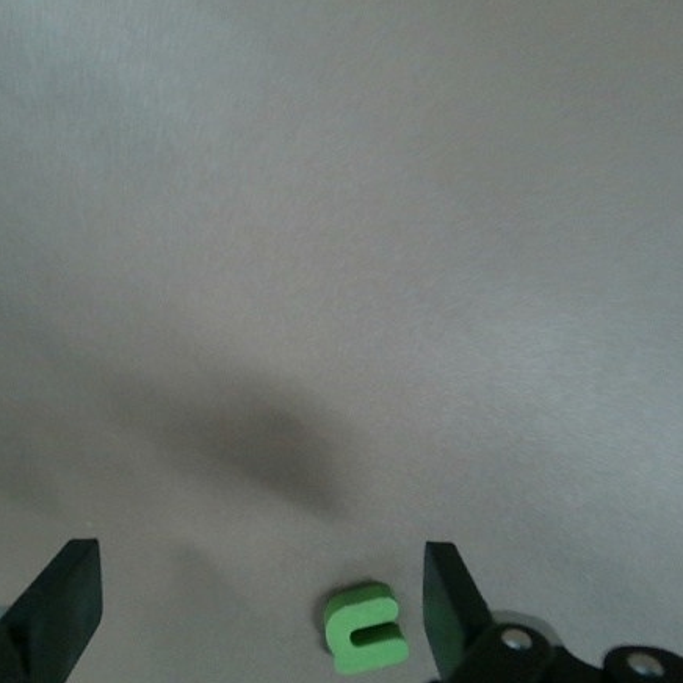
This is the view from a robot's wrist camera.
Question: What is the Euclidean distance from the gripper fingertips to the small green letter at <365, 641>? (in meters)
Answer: 0.05

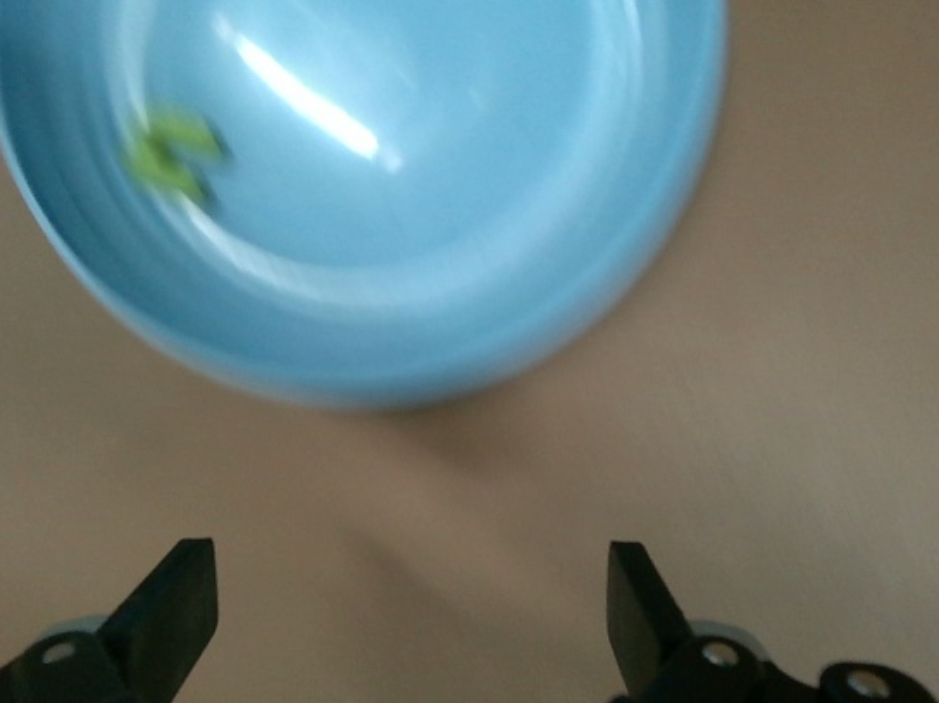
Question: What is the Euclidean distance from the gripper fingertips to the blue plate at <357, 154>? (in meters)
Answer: 0.12

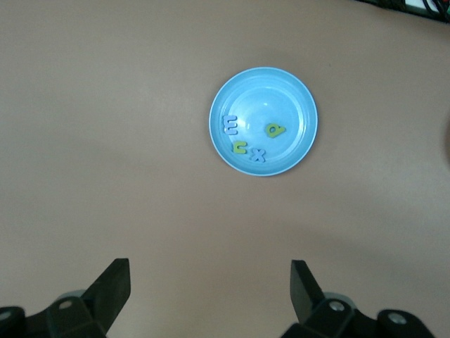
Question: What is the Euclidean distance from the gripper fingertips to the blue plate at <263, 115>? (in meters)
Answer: 0.40

